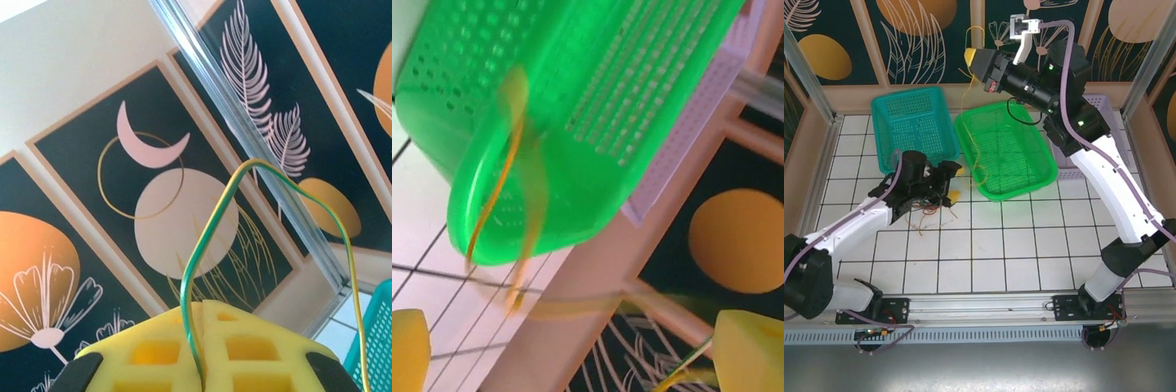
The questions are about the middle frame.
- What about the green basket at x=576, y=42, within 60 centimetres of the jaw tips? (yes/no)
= yes
